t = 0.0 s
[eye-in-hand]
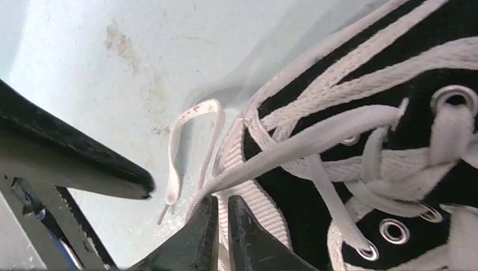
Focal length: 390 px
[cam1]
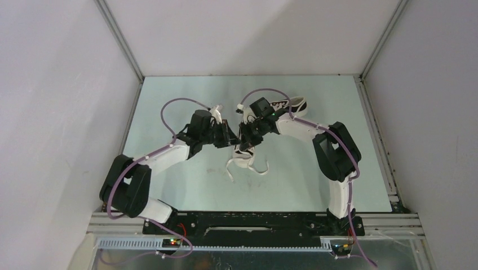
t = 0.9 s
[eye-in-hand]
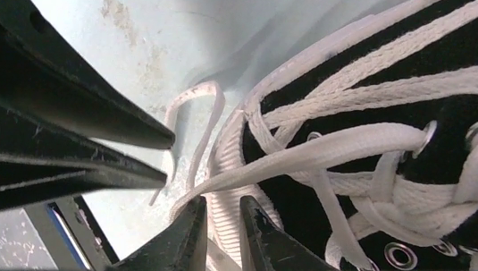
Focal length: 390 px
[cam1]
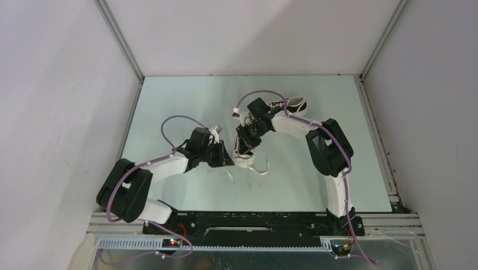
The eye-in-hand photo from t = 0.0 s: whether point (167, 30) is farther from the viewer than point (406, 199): yes
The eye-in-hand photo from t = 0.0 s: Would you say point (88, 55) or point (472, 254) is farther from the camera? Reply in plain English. When point (88, 55) and point (472, 254) are compared by camera distance, the farther is point (88, 55).
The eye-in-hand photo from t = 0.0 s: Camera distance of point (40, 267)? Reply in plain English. The distance from the camera to point (40, 267) comes out to 16.9 in.
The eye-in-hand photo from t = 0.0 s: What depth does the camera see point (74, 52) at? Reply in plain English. Point (74, 52) lies at roughly 10.9 in from the camera.
